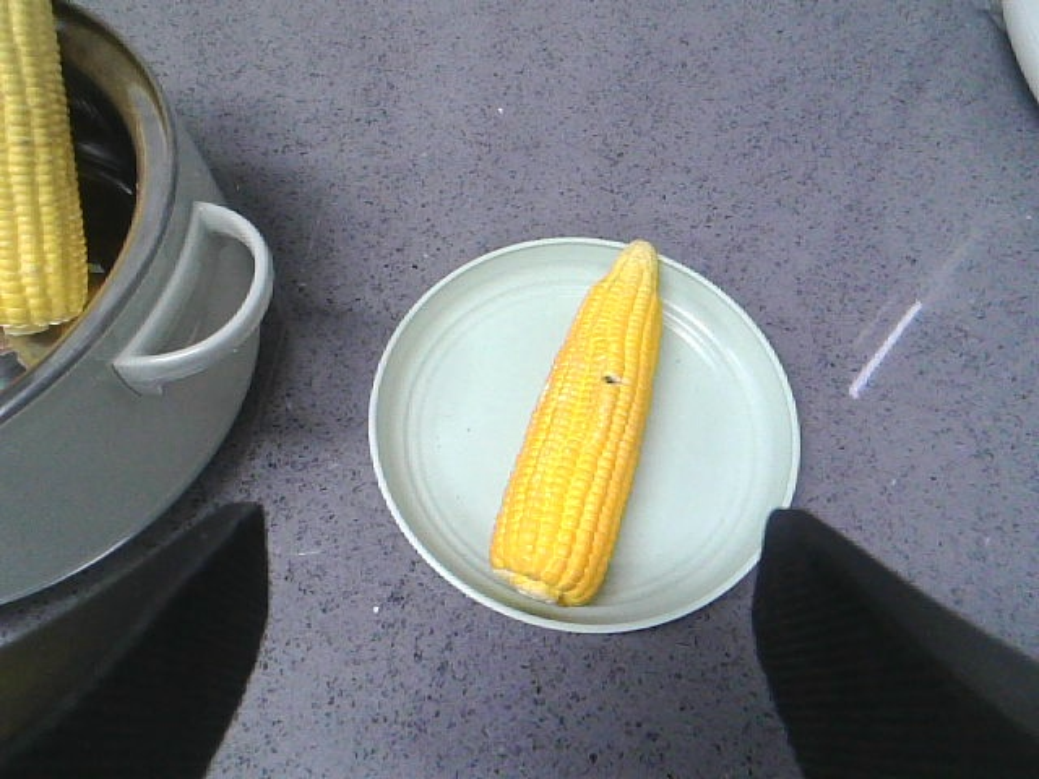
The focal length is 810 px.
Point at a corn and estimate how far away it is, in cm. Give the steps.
Location: (557, 526)
Edge pixels: (538, 403), (641, 436)
Size in pixels = √((641 − 538)² + (436 − 403)²) = 108 px
Physical size ≈ 4.7 cm
Distance = focal length × physical size ÷ size in pixels = 810 × 4.7 ÷ 108 = 35.2 cm
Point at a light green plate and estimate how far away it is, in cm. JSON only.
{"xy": [463, 365], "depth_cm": 39.7}
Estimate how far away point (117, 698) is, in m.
0.08
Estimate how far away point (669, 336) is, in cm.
40.6
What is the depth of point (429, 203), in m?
0.46
